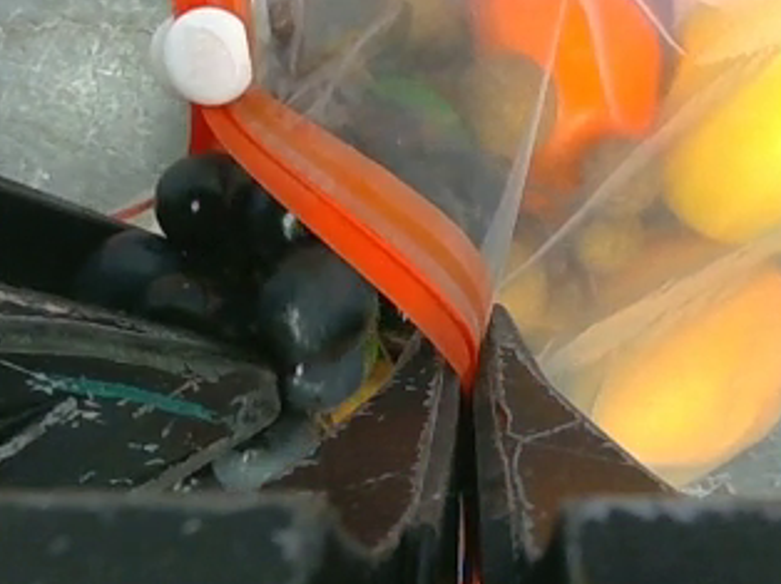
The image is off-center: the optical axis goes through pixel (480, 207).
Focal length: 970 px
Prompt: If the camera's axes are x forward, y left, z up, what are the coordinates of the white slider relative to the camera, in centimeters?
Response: (15.8, 4.5, 2.5)

